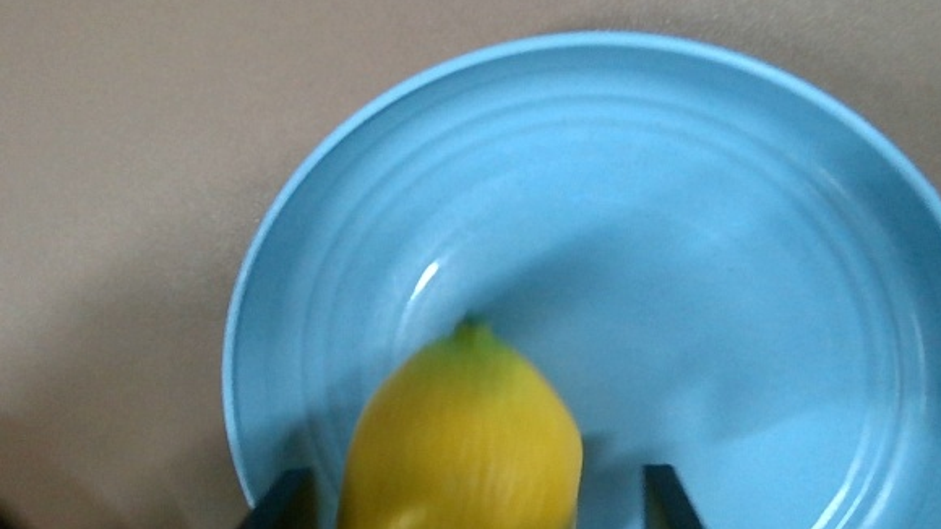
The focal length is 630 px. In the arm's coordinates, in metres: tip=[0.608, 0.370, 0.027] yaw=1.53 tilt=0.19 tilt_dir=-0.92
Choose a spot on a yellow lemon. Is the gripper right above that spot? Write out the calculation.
Yellow lemon: at (461, 485)
Where the gripper would land: (481, 481)
Offset right in the image: about 0.001 m
Offset up in the image: about 0.016 m
Image right, in the arm's axes = (cos(yaw), sin(yaw)) = (cos(1.53), sin(1.53)) = (0.041, 0.999)
Image up, in the arm's axes = (-sin(yaw), cos(yaw)) = (-0.999, 0.041)
Move = offset right * image right + offset up * image up = 0.001 * (0.041, 0.999) + 0.016 * (-0.999, 0.041) = (-0.016, 0.002) m
Target = tip + move = (0.608, 0.370) + (-0.016, 0.002) = (0.592, 0.372) m
Length of the move = sqrt((-0.016)^2 + 0.002^2) = 0.016 m
Lined up (within 0.02 m)? 0.016 < 0.02, so yes
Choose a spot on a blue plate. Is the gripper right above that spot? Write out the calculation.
Blue plate: at (730, 301)
Where the gripper would land: (481, 481)
Offset right in the image: about 0.064 m
Offset up in the image: about 0.044 m
Image right, in the arm's axes = (cos(yaw), sin(yaw)) = (cos(1.53), sin(1.53)) = (0.041, 0.999)
Image up, in the arm's axes = (-sin(yaw), cos(yaw)) = (-0.999, 0.041)
Move = offset right * image right + offset up * image up = 0.064 * (0.041, 0.999) + 0.044 * (-0.999, 0.041) = (-0.041, 0.066) m
Target = tip + move = (0.608, 0.370) + (-0.041, 0.066) = (0.567, 0.436) m
Length of the move = sqrt((-0.041)^2 + 0.066^2) = 0.078 m
Lined up (within 0.02 m)? 0.078 >= 0.02, so no
